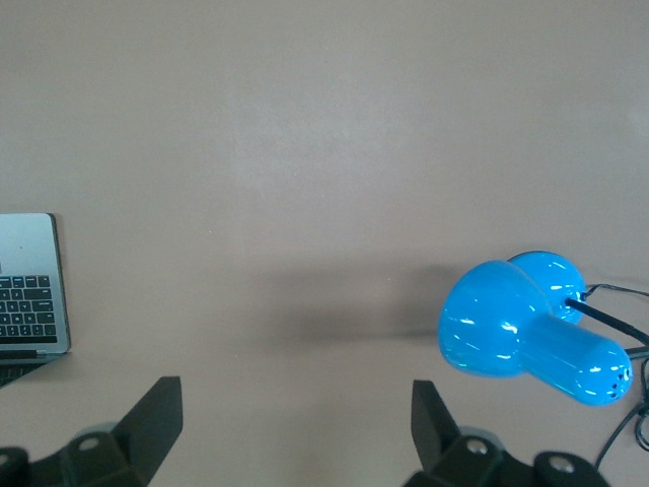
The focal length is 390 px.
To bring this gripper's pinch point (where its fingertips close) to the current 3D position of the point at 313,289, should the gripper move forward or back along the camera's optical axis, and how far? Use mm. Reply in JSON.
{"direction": "forward", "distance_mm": 413}

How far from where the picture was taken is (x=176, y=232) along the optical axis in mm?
569

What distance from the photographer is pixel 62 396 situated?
60.6 centimetres

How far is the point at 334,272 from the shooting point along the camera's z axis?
1.882 feet

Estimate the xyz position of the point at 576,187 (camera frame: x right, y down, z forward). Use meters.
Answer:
(0.354, -0.082, 0.552)

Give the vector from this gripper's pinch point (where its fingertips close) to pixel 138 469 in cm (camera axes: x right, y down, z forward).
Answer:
(-4.6, 0.8, -4.7)

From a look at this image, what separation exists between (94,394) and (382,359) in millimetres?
449

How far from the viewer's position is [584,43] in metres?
0.526

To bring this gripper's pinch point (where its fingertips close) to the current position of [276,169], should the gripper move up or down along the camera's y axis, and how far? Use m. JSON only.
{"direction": "up", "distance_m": 0.166}

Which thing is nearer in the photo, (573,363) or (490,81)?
(573,363)

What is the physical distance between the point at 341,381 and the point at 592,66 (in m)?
0.569

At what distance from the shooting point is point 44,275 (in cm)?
57.2

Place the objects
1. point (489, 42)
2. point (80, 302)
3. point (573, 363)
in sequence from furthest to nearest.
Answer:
1. point (80, 302)
2. point (489, 42)
3. point (573, 363)

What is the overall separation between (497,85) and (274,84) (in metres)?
0.307

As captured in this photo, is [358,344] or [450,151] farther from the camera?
[358,344]

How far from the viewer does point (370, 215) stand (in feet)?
1.843

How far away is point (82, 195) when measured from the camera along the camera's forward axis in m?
0.564

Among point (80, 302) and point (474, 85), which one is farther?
point (80, 302)

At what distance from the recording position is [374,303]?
57.9 cm

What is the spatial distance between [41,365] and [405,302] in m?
0.539

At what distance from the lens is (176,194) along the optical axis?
56.2 cm

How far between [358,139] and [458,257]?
0.728ft

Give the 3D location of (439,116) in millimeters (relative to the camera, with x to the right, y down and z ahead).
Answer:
(156, -179, 542)

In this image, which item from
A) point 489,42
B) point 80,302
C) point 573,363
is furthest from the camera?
point 80,302

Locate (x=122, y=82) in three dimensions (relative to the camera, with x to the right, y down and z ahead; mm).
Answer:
(-286, -226, 542)

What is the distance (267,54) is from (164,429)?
0.516 m

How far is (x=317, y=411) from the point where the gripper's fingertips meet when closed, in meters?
0.481
